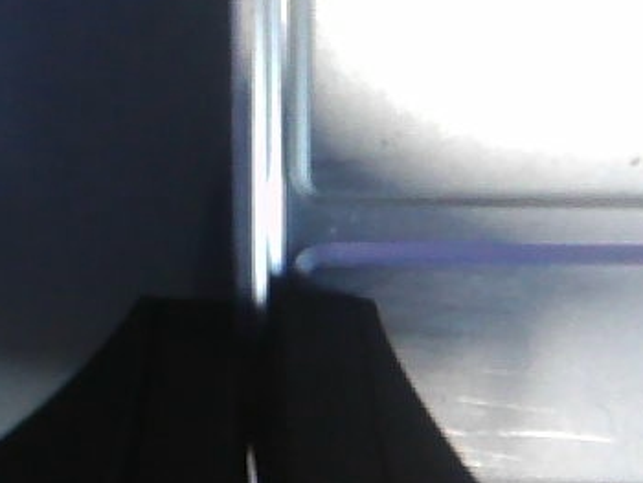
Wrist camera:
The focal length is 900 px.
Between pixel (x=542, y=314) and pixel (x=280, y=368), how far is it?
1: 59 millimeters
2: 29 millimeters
1
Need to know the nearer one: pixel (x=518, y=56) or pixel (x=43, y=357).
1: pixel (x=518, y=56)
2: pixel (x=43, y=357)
1
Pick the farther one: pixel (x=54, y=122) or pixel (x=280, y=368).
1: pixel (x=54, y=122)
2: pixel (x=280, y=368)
1
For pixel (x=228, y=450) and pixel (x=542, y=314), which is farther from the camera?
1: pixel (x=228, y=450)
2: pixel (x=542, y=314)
2
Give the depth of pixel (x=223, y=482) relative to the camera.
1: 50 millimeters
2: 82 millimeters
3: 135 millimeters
2
